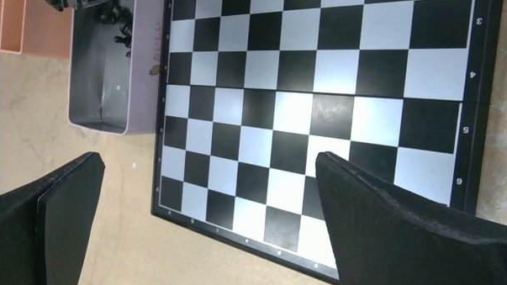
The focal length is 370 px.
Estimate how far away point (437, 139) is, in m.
0.227
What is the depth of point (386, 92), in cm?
24.6
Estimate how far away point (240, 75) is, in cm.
31.9
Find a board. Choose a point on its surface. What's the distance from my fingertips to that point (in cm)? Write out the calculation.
Where the fingertips would meet: pixel (207, 159), depth ~ 15.0 cm
Board: pixel (317, 65), depth ~ 27.5 cm
Ahead = object depth - fingertip depth = 27.5 - 15.0 = 12.5 cm
Right of the fingertips ~ 8.1 cm
Down from the fingertips ~ -5.7 cm
Total distance = sqrt(ahead**2 + right**2 + down**2) = sqrt(12.5**2 + 8.1**2 + (-5.7)**2) = 15.9 cm
